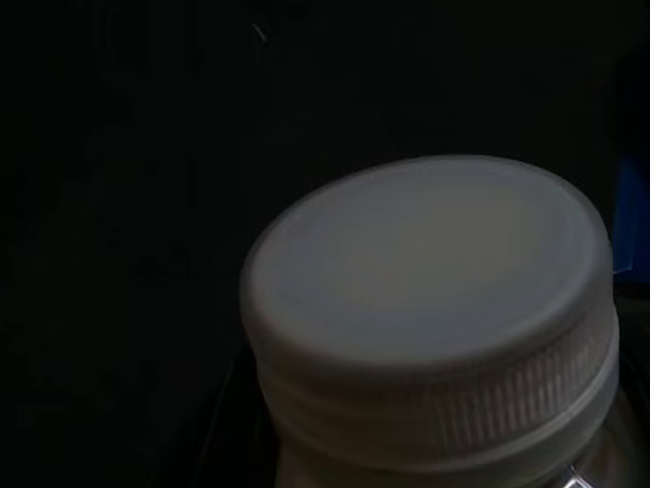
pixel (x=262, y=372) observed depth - 65 mm
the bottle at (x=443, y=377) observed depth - 56 mm
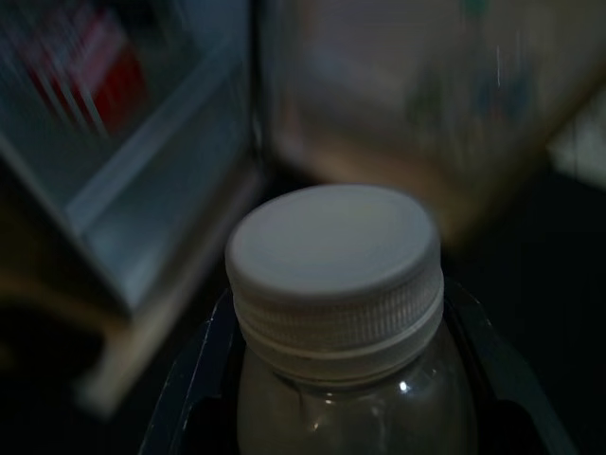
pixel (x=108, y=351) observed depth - 531 mm
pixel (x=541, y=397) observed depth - 62 mm
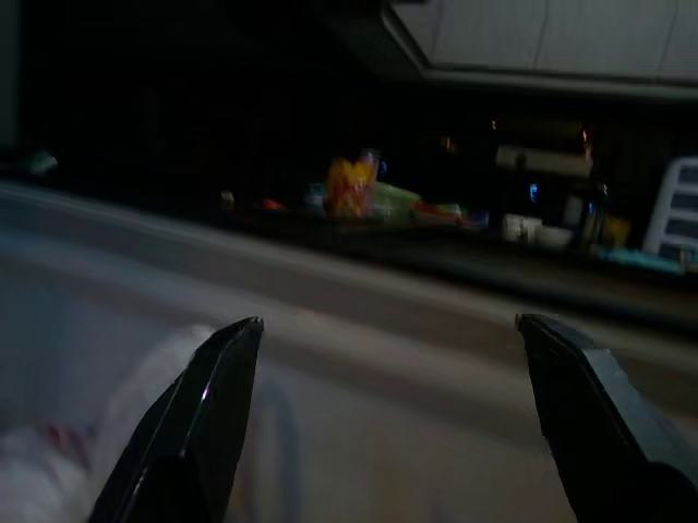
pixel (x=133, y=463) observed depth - 68 mm
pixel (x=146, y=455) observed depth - 68 mm
